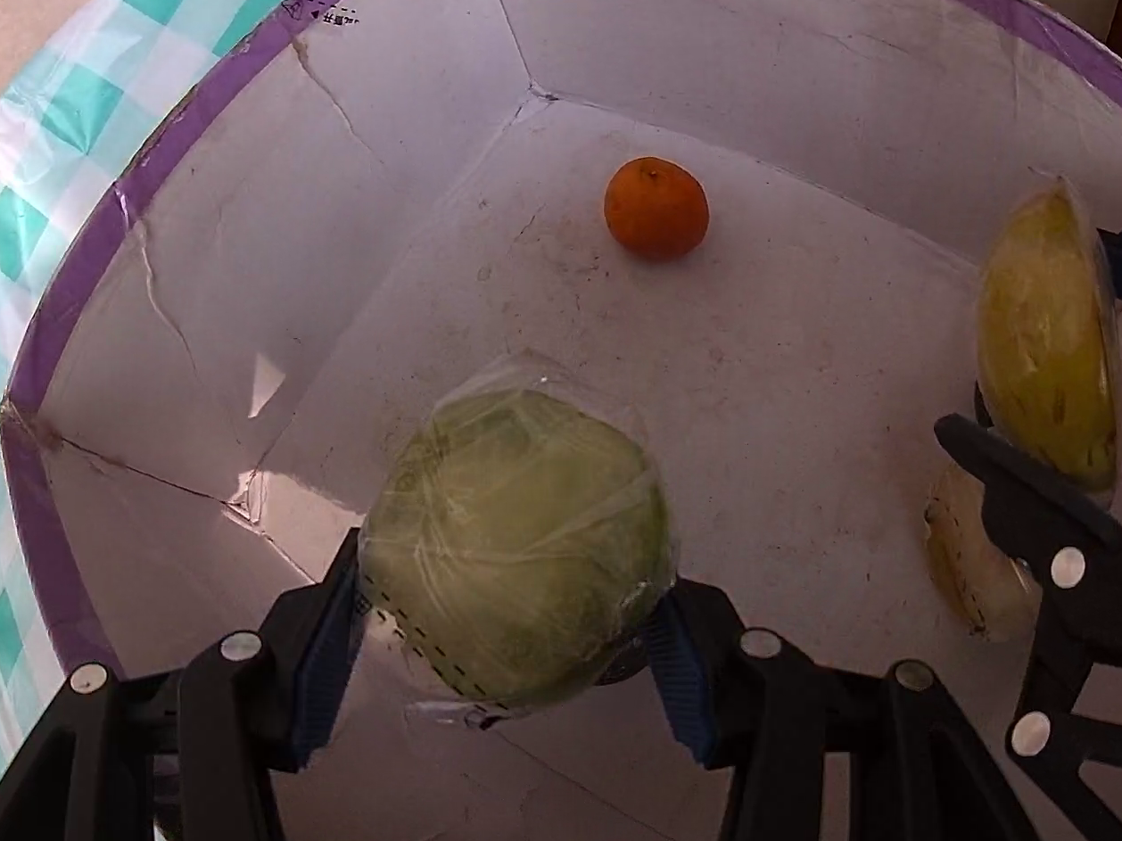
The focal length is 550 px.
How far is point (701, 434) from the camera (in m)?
0.170
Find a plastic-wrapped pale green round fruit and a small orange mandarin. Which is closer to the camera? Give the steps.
Plastic-wrapped pale green round fruit: pixel (517, 548), depth ≈ 8.9 cm
Small orange mandarin: pixel (656, 210), depth ≈ 17.1 cm
Comparison: 8.9 < 17.1
Closer to the camera: plastic-wrapped pale green round fruit
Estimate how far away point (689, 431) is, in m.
0.172
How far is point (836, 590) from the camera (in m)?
0.140
